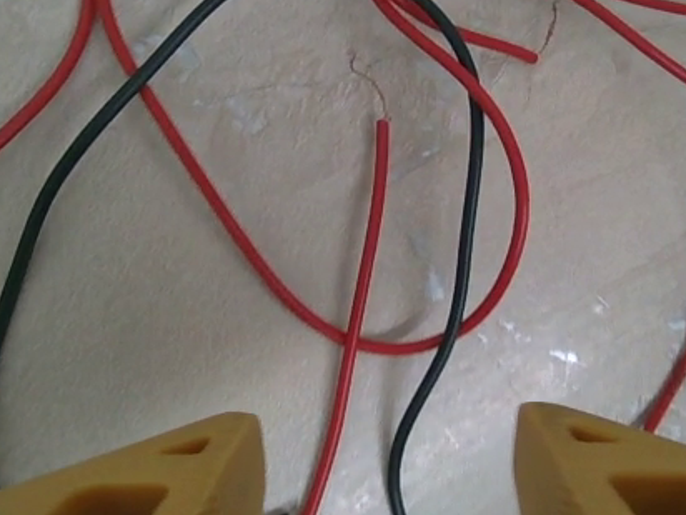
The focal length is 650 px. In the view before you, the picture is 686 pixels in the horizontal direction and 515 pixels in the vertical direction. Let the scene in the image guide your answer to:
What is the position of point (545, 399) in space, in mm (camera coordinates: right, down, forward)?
(56, 39, 181)

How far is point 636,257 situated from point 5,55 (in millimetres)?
175

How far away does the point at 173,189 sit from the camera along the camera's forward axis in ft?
0.514

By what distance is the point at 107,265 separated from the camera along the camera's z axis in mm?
153

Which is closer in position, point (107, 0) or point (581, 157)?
point (107, 0)

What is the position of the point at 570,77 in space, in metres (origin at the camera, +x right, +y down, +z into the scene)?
(0.066, -0.052, 0.182)

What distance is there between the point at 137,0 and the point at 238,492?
0.120 m

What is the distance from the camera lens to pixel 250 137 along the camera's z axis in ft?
0.527

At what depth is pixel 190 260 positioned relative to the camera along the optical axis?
158 millimetres

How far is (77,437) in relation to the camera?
0.501ft

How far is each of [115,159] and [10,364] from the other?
5.1 cm

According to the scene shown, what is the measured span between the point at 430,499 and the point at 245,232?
0.084 meters

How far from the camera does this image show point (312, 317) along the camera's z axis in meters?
0.163

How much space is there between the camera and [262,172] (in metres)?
0.161

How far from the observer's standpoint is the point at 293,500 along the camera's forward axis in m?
0.165

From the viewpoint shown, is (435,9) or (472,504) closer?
(435,9)

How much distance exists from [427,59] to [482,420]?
9.8 centimetres

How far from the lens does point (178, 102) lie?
0.514 feet

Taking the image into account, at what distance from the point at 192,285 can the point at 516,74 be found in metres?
0.105

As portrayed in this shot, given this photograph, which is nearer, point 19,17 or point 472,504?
point 19,17

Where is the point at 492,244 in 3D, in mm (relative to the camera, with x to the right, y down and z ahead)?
(41, -4, 177)
